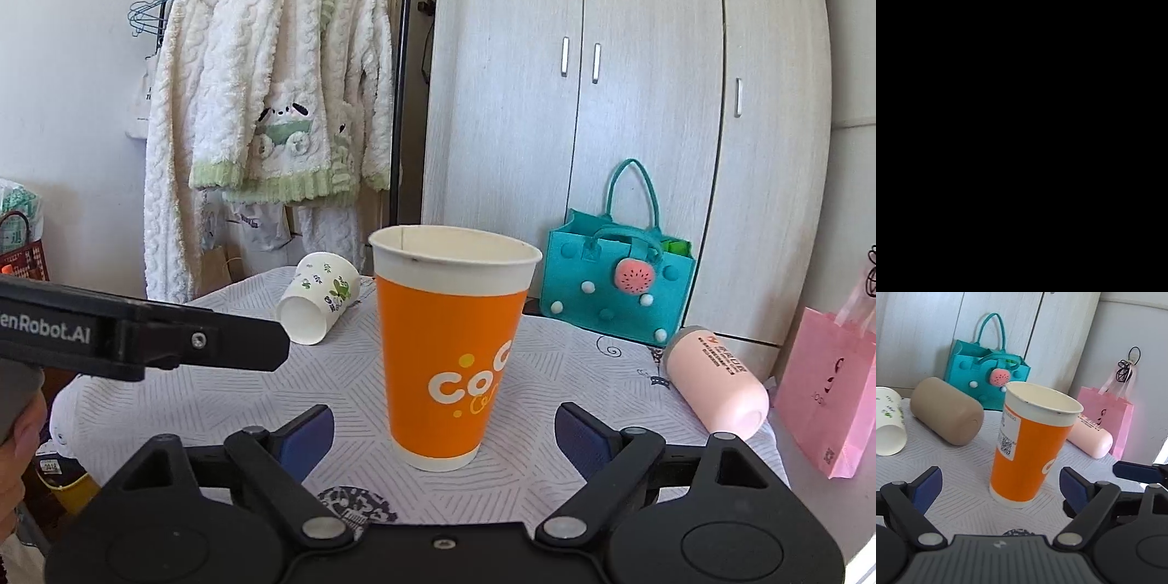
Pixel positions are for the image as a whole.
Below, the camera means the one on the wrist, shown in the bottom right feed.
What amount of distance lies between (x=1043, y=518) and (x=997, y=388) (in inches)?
25.62

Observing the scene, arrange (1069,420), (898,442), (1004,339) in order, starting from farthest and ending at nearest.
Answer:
(1004,339), (898,442), (1069,420)

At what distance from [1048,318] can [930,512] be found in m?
1.02

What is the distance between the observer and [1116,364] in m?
1.03

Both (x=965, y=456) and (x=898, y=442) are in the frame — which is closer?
(x=898, y=442)

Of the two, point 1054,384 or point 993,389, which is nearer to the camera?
point 993,389

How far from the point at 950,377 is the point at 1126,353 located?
31.01 inches

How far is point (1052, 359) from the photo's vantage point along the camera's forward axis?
1140 millimetres

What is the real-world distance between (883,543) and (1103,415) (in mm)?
1037

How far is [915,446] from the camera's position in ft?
1.01

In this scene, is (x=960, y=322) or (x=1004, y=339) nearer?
(x=960, y=322)

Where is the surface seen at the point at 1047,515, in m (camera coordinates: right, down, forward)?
(0.032, 0.097, 0.284)

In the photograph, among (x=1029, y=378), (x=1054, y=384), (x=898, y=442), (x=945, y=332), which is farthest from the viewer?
(x=1054, y=384)

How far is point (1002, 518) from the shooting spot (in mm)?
258

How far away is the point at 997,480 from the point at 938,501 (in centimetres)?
7.1

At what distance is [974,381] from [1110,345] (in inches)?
28.35

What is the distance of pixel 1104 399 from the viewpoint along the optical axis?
100.2cm

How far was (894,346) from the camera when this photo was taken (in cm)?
76.0

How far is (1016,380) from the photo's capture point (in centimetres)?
86.3

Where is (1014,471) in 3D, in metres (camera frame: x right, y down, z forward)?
(-0.008, 0.035, 0.249)

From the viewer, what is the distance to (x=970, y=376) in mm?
783

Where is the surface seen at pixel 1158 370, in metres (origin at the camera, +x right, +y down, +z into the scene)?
(0.561, -0.255, 0.821)

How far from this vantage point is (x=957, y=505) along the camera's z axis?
0.827ft
